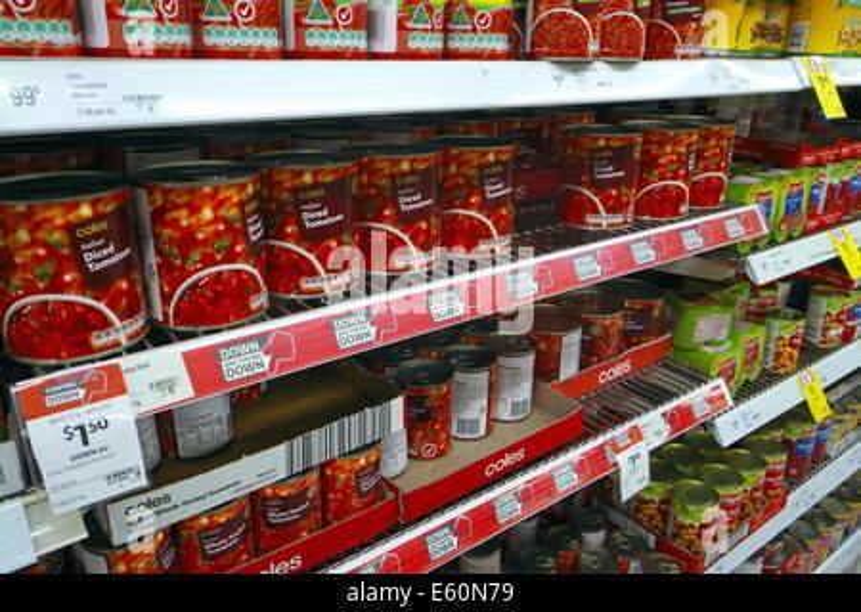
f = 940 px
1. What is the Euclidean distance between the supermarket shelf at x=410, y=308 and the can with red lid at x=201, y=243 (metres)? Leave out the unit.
0.187
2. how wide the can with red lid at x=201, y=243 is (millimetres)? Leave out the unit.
89
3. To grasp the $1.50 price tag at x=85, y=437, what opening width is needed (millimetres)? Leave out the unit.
70
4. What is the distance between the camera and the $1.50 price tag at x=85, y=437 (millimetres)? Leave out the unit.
640
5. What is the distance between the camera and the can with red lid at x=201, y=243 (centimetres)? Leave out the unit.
69.7
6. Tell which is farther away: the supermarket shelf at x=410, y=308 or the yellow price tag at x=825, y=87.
yellow price tag
